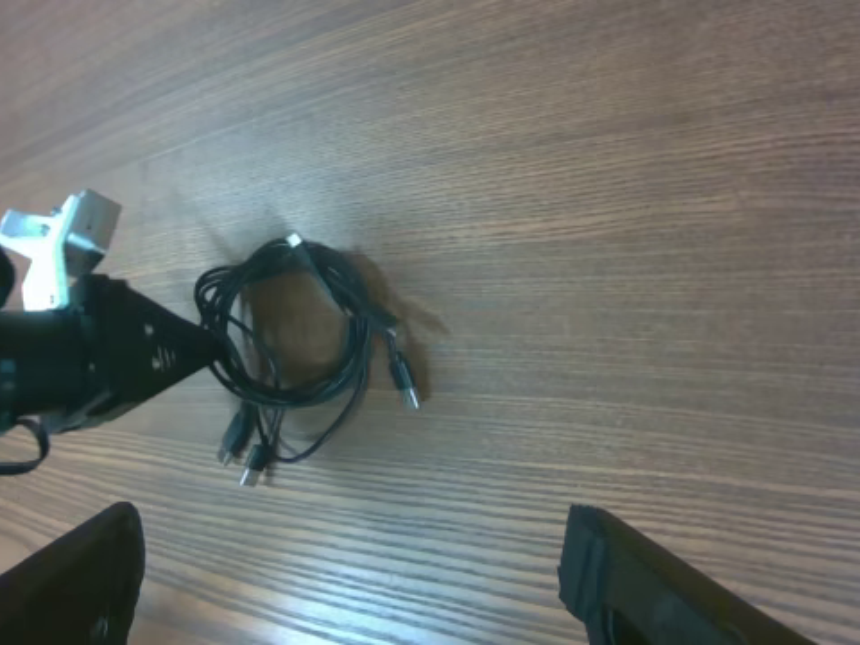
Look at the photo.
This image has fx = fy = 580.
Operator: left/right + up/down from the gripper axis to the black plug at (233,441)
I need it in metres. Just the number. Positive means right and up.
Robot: [-0.090, -0.173]
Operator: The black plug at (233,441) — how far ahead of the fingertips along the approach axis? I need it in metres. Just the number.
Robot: 0.260
